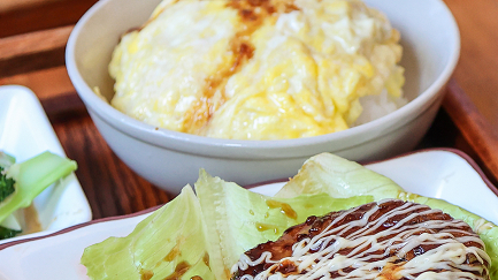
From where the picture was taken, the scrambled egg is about 63.8 cm away.
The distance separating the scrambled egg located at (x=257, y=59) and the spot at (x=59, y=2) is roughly 17.1 cm.
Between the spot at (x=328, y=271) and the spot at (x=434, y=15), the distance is 20.8 cm.
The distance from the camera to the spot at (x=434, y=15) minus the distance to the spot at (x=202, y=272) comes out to 11.9 cm.
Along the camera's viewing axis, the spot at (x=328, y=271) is 53.4 cm out.
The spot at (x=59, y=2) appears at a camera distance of 75.4 cm.
